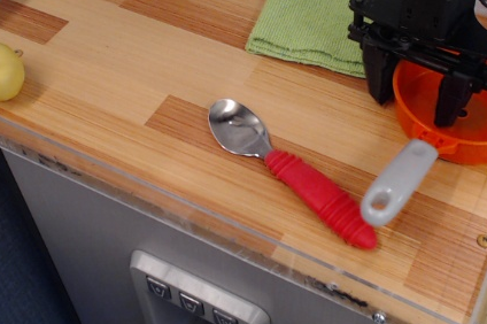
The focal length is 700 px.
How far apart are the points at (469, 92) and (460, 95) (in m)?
0.006
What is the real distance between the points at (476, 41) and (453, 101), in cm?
3.9
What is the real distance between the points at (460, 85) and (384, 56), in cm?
5.0
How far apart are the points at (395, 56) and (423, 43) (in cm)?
3.4
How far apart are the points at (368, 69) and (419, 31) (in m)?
0.051
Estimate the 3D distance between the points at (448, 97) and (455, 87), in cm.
1.0
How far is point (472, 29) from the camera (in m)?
0.404
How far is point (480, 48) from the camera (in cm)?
39.1
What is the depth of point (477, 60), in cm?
40.0
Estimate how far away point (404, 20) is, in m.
0.401
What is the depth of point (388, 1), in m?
0.427
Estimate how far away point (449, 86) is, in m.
0.406
